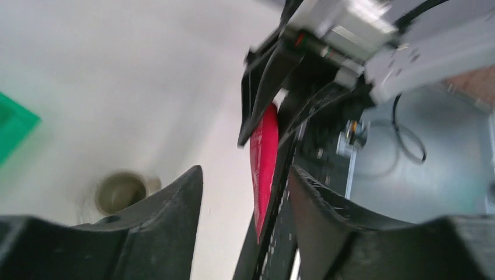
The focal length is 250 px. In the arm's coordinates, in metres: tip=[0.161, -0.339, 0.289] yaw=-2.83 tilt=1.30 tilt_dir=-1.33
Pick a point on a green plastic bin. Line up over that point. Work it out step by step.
Green plastic bin: at (12, 124)
Spot straight below the gripper: (203, 221)
Offset right in the picture ≈ -0.272 m
Offset up in the picture ≈ 0.114 m
Picture right, in the arm's axes = (cos(yaw), sin(yaw)) = (cos(-2.83), sin(-2.83)) = (-0.952, -0.307)
Picture up, in the arm's axes = (-sin(yaw), cos(yaw)) = (0.307, -0.952)
Move = offset right × picture right + offset up × picture up = -0.272 × (-0.952, -0.307) + 0.114 × (0.307, -0.952) = (0.294, -0.025) m
Goal = tip + move = (0.161, -0.339) + (0.294, -0.025) = (0.455, -0.364) m
Distance to move = √(0.294² + (-0.025)²) = 0.295 m
Lined up already (within 0.02 m)? 0.295 ≥ 0.02, so no
